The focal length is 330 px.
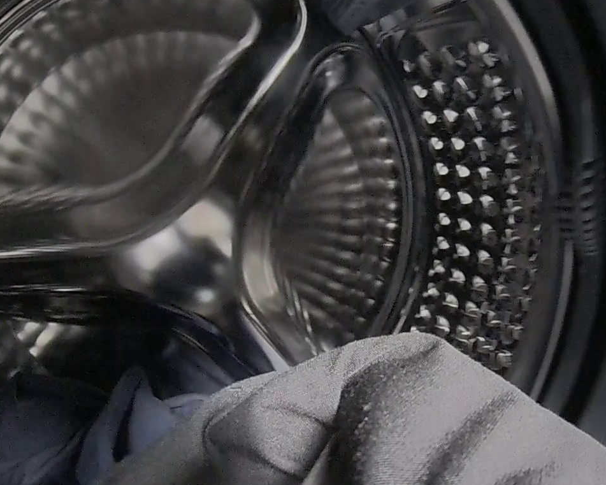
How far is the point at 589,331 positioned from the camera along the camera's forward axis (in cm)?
10.5

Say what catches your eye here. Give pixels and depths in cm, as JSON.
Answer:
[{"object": "drum", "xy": [134, 88], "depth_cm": 23.5}]

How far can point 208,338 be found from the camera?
0.290 meters

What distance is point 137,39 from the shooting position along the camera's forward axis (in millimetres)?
235

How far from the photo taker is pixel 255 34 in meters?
0.258

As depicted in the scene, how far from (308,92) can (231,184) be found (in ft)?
0.361

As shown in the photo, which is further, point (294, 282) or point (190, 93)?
point (294, 282)

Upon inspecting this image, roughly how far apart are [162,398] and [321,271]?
7.30 inches

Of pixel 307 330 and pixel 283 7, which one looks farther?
pixel 307 330

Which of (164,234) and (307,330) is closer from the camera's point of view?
(164,234)

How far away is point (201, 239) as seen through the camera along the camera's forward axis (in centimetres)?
25.7

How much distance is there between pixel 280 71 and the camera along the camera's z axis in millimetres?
268

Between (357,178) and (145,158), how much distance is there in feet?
0.677

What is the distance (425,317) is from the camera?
0.349 m

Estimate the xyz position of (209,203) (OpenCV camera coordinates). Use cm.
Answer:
(-7.1, -3.0, 25.2)

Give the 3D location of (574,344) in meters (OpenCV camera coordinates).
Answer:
(0.121, 0.047, 0.114)

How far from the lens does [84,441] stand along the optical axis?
0.574 ft

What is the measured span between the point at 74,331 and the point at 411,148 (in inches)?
14.27
